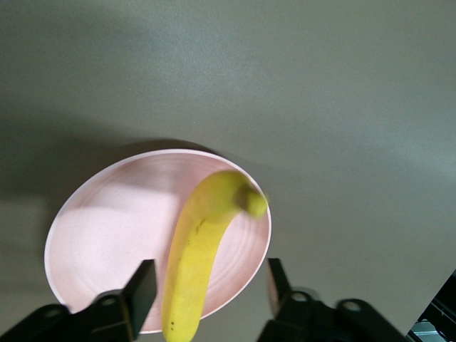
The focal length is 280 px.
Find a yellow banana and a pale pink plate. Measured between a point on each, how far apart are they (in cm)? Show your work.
Yellow banana: at (202, 249), depth ≈ 22.6 cm
Pale pink plate: at (107, 220), depth ≈ 22.5 cm
Offset in the image plane ≈ 8.2 cm
Depth offset = 22.6 − 22.5 = 0.1 cm
Distance = √(offset in the image plane² + depth offset²) = √(8.2² + 0.1²) = 8.2 cm
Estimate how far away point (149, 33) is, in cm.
19.3
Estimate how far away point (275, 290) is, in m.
0.125
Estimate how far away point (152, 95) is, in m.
0.209
